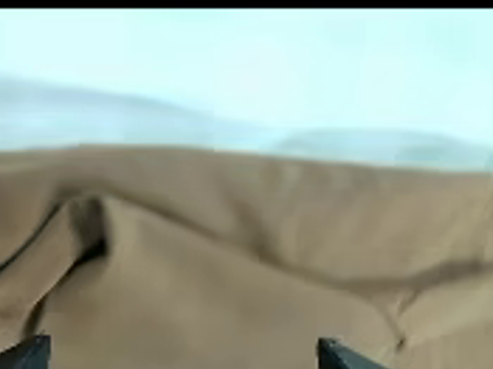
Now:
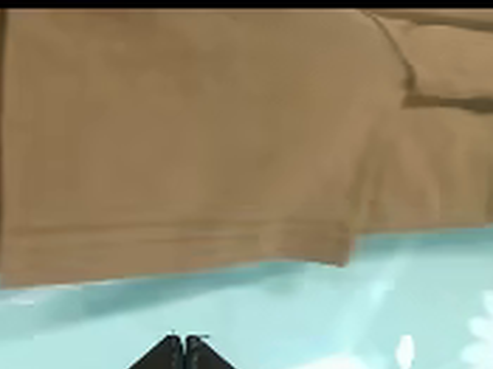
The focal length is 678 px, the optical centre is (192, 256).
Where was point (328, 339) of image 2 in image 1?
out of view
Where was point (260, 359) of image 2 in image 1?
out of view
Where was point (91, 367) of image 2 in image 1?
out of view
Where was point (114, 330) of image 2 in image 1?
out of view
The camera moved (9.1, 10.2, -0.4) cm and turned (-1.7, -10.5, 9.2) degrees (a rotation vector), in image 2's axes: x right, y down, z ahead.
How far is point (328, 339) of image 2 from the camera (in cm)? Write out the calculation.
Same point in image 1: out of view, so can't triangulate
Depth ≈ 37.9 cm
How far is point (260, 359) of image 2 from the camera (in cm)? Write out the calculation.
Same point in image 1: out of view, so can't triangulate
Depth ≈ 36.0 cm
